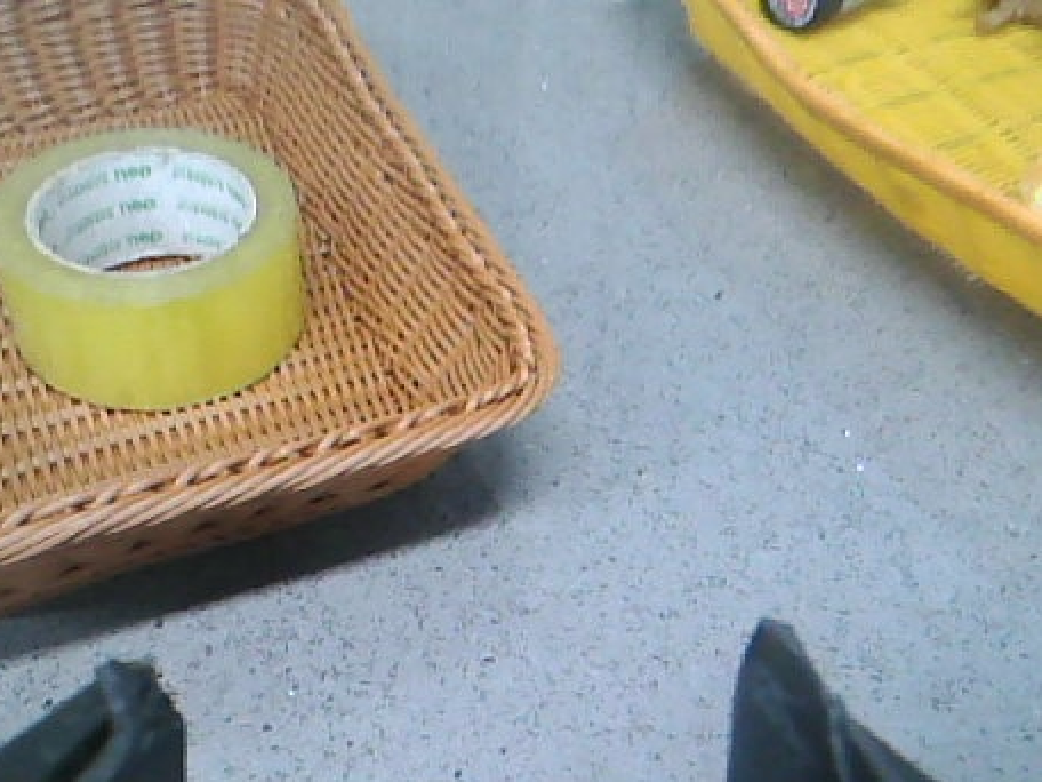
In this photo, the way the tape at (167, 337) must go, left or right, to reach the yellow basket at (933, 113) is right.
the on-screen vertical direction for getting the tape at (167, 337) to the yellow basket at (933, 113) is up
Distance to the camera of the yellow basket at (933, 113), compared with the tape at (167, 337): farther.
